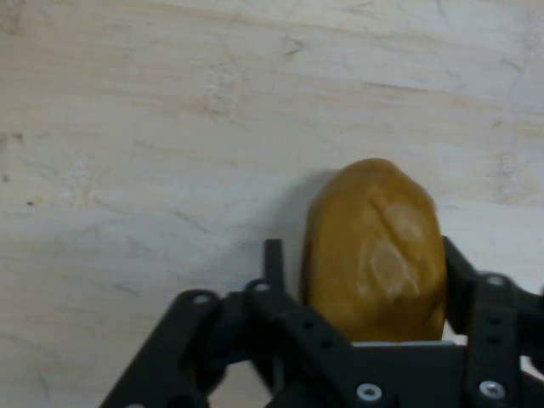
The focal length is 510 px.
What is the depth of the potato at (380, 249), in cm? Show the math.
True size ≈ 4.6 cm
Opposite edges: (303, 249), (444, 249)
Size in the image = 444 − 303 = 141 px
Distance = focal length × true size ÷ size in the image = 510 × 4.6 ÷ 141 = 16.6 cm
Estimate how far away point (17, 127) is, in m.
0.203
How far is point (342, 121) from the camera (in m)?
0.213
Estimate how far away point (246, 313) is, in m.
0.142
